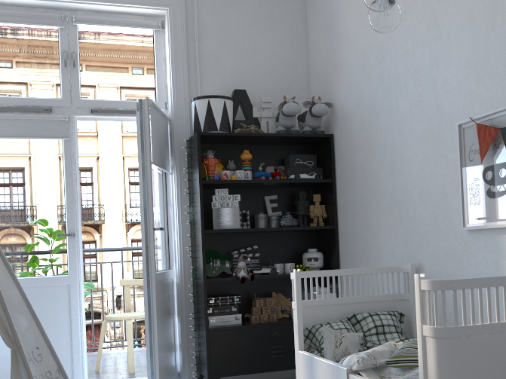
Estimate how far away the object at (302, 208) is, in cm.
454.3
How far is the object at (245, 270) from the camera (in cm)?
417.9
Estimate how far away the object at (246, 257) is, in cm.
446.1
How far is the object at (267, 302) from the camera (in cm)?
447.3
